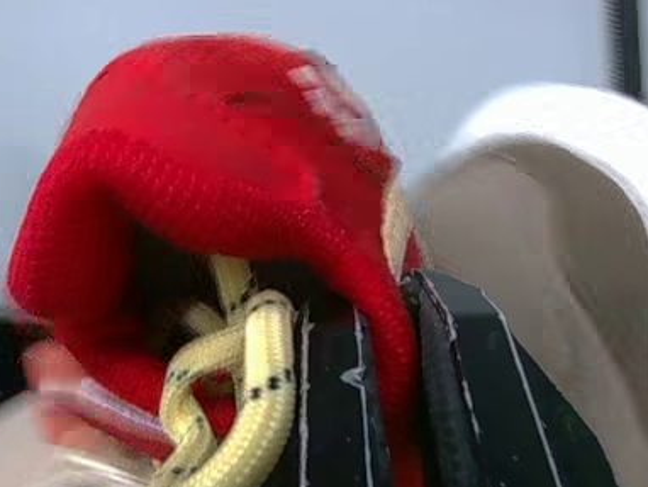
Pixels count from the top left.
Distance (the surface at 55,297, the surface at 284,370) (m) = 0.04
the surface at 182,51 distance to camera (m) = 0.10
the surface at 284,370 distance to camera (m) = 0.07
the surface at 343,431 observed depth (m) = 0.06
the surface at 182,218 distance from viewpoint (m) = 0.07
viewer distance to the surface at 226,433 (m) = 0.08
